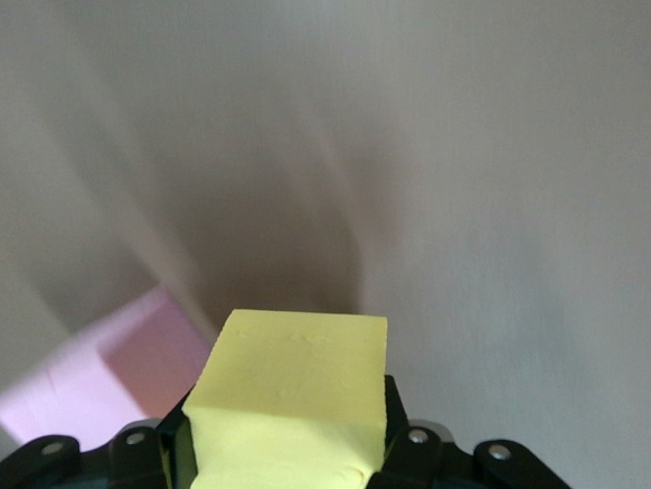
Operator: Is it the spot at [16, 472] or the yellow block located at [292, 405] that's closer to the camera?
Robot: the spot at [16, 472]
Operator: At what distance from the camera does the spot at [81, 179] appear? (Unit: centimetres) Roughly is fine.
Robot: around 20 centimetres
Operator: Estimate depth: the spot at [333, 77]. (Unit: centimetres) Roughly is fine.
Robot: around 18 centimetres
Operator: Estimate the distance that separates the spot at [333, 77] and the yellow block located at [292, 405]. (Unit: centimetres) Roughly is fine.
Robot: around 13 centimetres
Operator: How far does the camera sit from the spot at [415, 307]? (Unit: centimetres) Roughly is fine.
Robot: around 20 centimetres
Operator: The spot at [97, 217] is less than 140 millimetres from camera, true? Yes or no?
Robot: no
